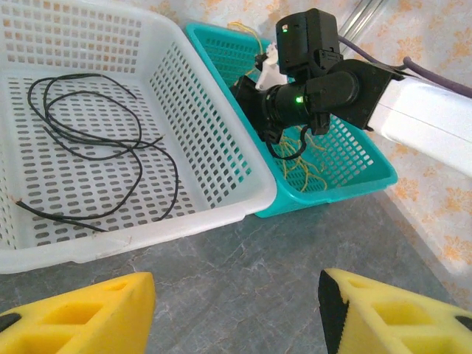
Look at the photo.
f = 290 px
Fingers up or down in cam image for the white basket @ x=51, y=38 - up
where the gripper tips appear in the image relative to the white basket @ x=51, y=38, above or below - below
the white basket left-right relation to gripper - left
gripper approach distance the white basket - 34.5cm
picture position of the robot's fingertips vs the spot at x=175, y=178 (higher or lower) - lower
